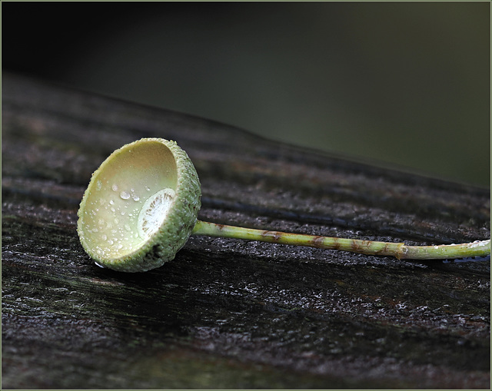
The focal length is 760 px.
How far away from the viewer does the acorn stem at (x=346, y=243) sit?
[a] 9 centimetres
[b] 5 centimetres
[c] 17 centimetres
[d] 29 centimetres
a
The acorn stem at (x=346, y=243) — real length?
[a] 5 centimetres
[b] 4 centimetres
b
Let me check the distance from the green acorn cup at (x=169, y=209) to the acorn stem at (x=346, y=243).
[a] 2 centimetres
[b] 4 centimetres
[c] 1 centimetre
a
